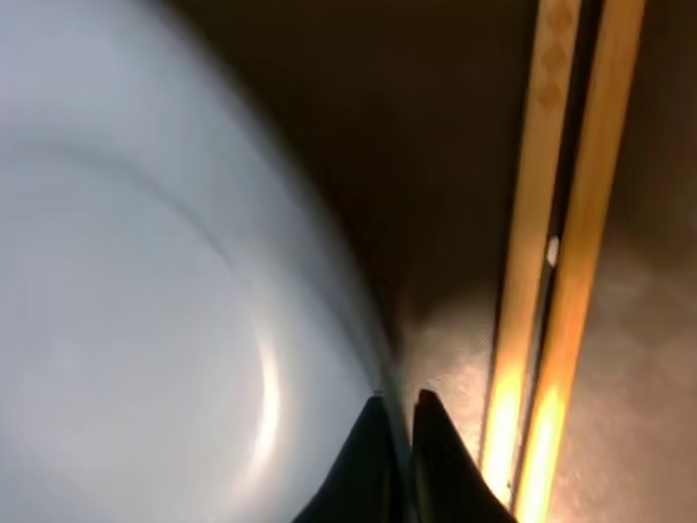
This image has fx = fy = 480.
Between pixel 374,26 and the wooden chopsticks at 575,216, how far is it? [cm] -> About 5.9 centimeters.
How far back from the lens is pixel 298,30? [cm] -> About 10.7 centimeters.
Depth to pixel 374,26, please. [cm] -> About 10.3 centimeters.
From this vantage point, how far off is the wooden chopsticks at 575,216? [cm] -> About 9.9 centimeters.
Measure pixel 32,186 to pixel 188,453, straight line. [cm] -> About 7.9 centimeters.
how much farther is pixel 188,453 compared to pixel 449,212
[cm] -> About 2.6 centimeters.
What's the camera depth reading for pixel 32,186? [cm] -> About 12.6 centimeters.
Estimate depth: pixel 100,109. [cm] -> About 11.8 centimeters.
